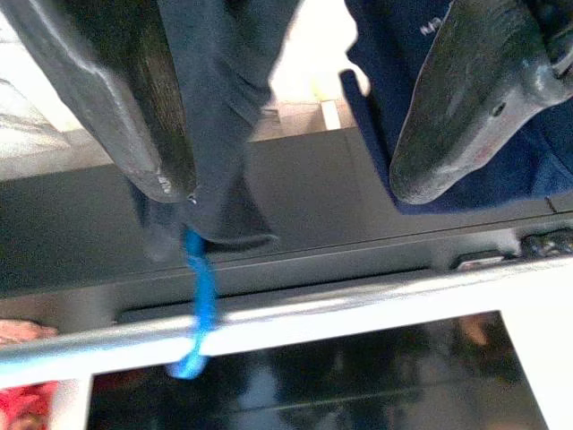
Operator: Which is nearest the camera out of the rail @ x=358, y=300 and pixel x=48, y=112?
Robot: the rail @ x=358, y=300
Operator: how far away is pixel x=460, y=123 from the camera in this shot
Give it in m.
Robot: 0.068m
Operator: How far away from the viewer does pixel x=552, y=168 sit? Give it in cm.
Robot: 24.5cm
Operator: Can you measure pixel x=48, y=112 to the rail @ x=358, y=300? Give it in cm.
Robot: 116.7cm
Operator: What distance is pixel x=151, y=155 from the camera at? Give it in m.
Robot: 0.070m
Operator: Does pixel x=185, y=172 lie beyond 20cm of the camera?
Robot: no
